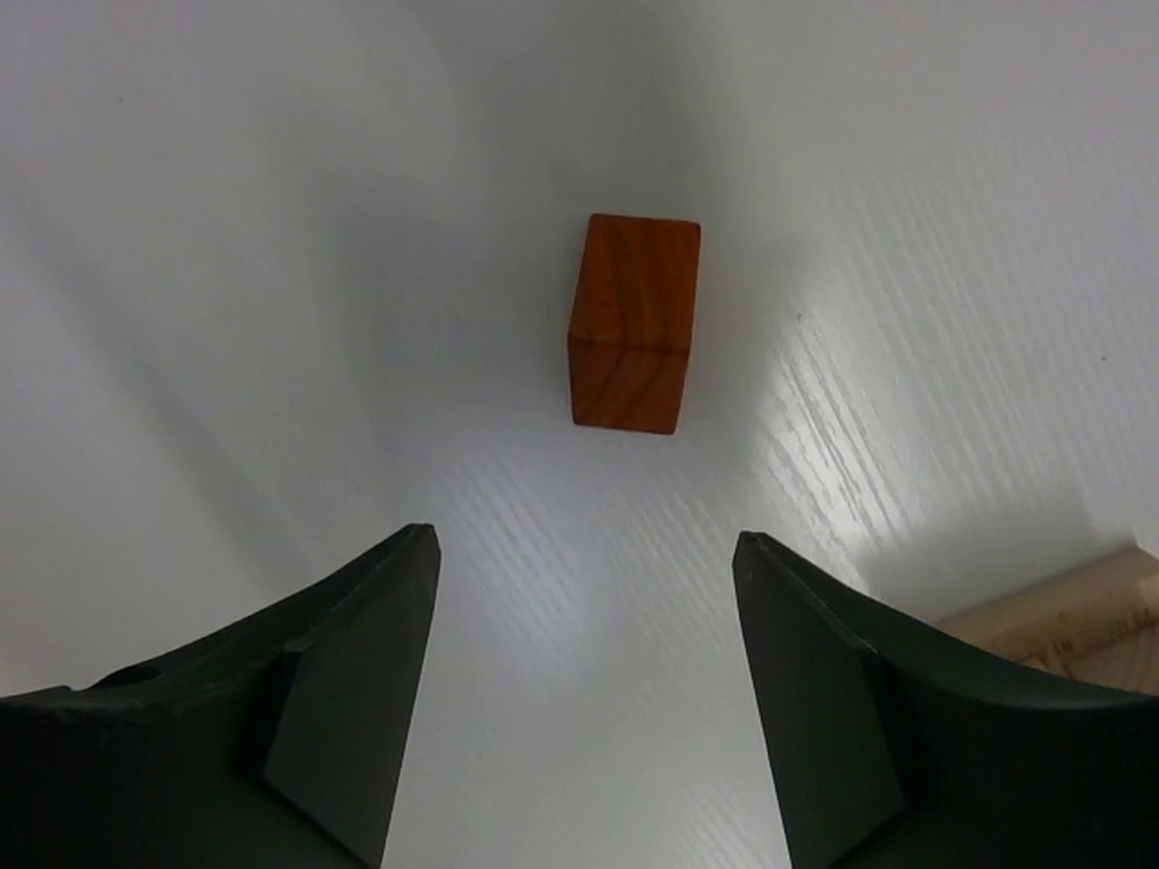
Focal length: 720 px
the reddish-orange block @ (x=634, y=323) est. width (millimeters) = 29
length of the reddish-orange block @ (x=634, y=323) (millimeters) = 57
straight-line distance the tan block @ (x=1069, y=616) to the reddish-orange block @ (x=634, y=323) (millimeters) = 145
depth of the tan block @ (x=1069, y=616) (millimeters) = 194
